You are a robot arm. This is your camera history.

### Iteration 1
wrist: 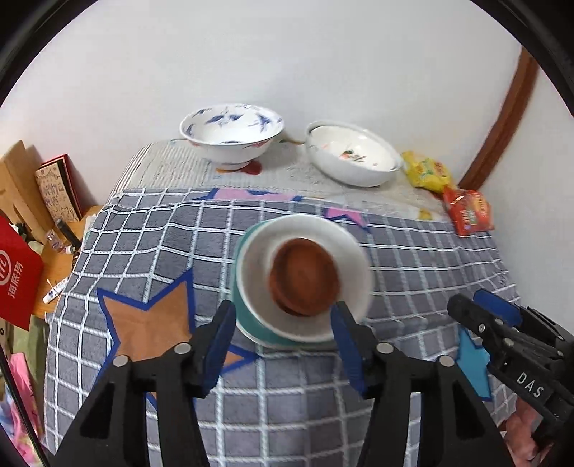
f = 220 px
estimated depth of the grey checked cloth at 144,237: 25.6 cm.
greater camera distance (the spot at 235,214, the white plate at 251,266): The spot at 235,214.
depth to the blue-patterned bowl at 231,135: 40.4 cm.

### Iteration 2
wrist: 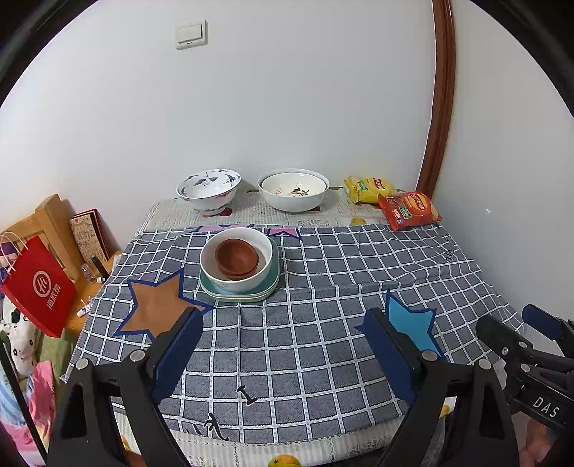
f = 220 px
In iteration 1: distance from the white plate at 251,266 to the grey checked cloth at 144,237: 17.8 cm.
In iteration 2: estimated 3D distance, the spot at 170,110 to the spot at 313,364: 71.5 cm.
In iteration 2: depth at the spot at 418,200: 54.0 cm.
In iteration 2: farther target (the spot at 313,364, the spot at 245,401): The spot at 313,364.
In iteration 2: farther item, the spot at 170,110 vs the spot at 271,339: The spot at 170,110.
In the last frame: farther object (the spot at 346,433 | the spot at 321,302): The spot at 321,302.
